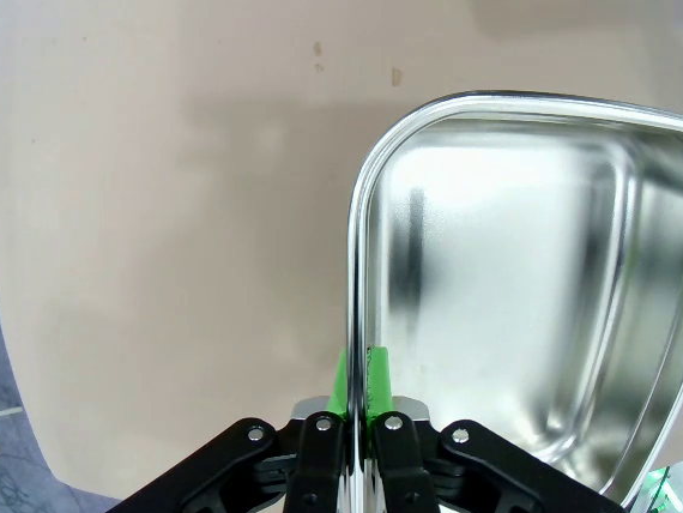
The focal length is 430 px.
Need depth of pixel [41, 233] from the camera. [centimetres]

30.7 centimetres

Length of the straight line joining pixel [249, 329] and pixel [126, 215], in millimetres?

131 millimetres

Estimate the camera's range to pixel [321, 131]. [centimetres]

29.3 centimetres

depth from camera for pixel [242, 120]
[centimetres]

29.0 centimetres

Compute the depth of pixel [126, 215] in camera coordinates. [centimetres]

30.5 centimetres

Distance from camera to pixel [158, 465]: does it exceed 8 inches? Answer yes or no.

yes

